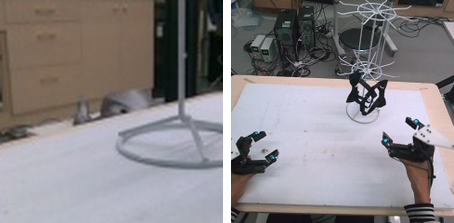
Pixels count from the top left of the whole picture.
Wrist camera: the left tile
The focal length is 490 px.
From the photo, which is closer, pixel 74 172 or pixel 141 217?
pixel 141 217

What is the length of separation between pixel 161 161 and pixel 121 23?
3130mm

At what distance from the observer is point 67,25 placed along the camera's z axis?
320.3cm

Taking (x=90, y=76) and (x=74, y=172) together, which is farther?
(x=90, y=76)

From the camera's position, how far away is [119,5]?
344.6cm

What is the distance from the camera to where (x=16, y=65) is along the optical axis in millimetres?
3016

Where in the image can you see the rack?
[188, 143]

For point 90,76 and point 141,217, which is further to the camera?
point 90,76

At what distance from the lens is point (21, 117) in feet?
10.108

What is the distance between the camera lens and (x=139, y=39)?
3.615 metres

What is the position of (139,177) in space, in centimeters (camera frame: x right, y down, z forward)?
(2.3, 5.4, 39.1)

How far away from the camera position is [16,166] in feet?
1.402

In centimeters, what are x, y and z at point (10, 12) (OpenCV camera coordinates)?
(-58.5, -56.8, 292.6)

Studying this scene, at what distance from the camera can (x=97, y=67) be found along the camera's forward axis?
3.413 meters

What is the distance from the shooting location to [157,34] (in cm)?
372.7

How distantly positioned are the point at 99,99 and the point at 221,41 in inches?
41.09

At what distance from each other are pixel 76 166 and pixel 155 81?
3395 millimetres

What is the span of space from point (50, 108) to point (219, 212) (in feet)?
9.621
